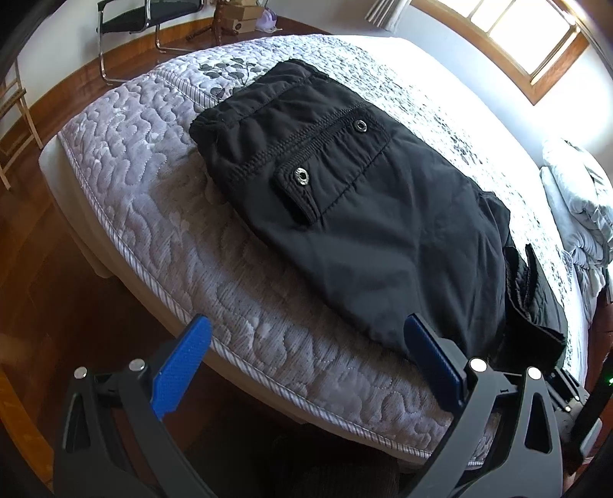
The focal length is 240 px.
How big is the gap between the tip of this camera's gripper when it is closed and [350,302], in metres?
0.030

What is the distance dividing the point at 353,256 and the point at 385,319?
0.049 meters

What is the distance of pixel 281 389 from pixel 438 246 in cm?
17.1

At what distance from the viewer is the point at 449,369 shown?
0.063m

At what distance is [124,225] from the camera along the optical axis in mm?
141

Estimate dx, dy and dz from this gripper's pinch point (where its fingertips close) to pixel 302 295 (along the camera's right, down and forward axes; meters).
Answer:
(-0.004, -0.004, 0.035)

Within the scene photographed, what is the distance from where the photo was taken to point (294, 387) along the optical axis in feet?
0.472

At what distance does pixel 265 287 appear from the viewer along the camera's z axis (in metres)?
0.159

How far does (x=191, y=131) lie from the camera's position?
14.6cm

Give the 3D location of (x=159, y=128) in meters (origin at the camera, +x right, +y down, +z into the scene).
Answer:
(-0.150, -0.125, 0.177)

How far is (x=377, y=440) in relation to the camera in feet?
0.472

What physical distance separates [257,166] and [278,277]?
0.254 feet

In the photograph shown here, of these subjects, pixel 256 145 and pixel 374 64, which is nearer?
pixel 256 145

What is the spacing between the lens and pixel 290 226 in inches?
5.62

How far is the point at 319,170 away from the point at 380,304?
3.97 inches

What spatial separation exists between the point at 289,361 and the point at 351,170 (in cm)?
14.6

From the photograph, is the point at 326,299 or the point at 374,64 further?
the point at 374,64

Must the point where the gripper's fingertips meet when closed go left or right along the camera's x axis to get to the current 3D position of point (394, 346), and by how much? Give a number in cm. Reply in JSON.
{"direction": "right", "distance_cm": 6.0}

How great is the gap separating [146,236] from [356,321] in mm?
161

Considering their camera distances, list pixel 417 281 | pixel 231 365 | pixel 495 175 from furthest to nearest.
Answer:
pixel 495 175
pixel 417 281
pixel 231 365

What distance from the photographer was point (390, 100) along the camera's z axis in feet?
1.230

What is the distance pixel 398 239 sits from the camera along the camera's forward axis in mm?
173

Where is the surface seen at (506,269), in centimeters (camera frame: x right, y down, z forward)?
(24.8, 2.1, 21.6)

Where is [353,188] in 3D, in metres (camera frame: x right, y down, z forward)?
(0.033, -0.047, 0.168)

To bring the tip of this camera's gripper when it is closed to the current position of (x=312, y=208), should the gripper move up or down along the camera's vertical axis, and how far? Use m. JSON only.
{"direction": "up", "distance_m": 0.062}

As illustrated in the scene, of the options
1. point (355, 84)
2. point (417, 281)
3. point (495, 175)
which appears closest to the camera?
point (417, 281)

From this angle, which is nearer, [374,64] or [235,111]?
[235,111]
